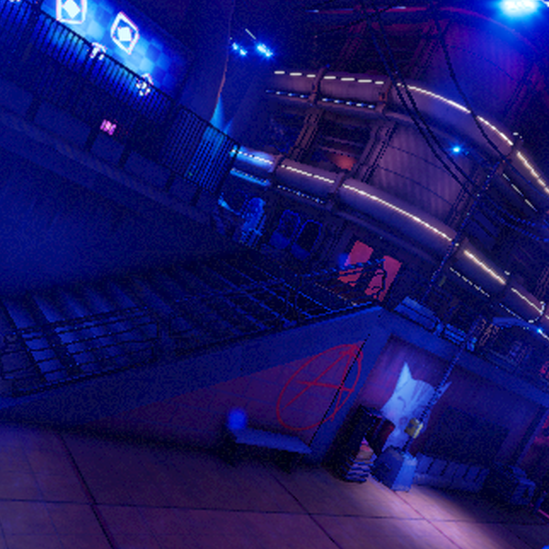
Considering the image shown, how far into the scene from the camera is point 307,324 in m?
12.8

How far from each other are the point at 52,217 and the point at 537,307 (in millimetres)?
25166

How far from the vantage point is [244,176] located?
99.2ft

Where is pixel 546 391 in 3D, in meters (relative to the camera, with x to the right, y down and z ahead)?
(11.39, 4.95, 21.90)

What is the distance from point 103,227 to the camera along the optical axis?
16.0 metres

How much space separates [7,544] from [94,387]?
3761 mm

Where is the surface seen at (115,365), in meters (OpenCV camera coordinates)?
(-3.09, 1.84, 10.68)

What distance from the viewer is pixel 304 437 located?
45.6ft

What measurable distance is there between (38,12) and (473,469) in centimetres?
1966

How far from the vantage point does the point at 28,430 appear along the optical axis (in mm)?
9321

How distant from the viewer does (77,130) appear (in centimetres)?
1489

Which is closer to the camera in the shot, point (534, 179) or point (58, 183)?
point (58, 183)

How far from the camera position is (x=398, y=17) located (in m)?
26.2

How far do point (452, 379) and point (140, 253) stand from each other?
1075 centimetres

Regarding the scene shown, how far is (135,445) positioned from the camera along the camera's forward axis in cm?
1062

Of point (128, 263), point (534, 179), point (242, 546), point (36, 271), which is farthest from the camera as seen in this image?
point (534, 179)

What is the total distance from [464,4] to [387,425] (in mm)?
18020

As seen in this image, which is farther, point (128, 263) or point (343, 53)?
point (343, 53)

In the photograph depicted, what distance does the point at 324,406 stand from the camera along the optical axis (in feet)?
45.8

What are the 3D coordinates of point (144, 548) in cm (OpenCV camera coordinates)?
(-188, 398, 761)

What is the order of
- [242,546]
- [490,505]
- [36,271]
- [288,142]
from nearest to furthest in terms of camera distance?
[242,546]
[36,271]
[490,505]
[288,142]

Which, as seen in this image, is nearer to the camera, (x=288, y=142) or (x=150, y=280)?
(x=150, y=280)

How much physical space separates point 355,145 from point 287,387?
16.1 m
